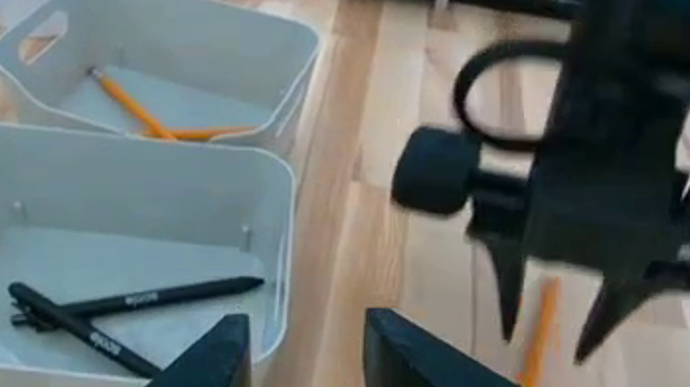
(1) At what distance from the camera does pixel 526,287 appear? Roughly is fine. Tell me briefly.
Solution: The distance between the lens and pixel 526,287 is 0.43 metres.
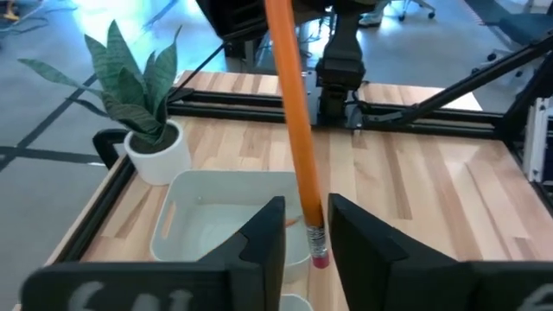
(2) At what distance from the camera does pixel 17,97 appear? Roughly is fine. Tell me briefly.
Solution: The distance between the lens and pixel 17,97 is 2.03 metres.
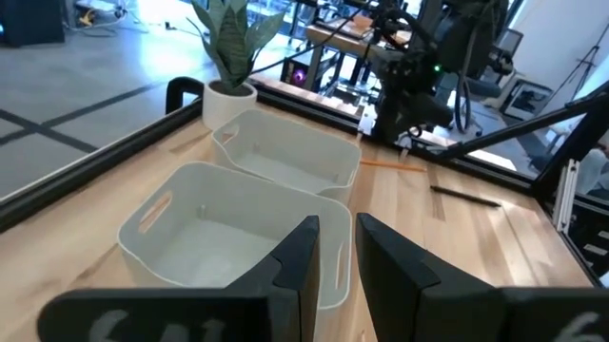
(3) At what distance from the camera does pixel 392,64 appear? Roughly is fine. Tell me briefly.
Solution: The distance between the lens and pixel 392,64 is 0.46 metres.
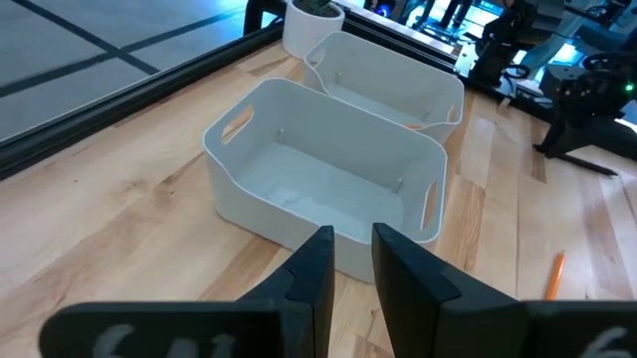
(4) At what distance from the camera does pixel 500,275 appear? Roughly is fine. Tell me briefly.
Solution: The distance between the lens and pixel 500,275 is 0.33 metres.
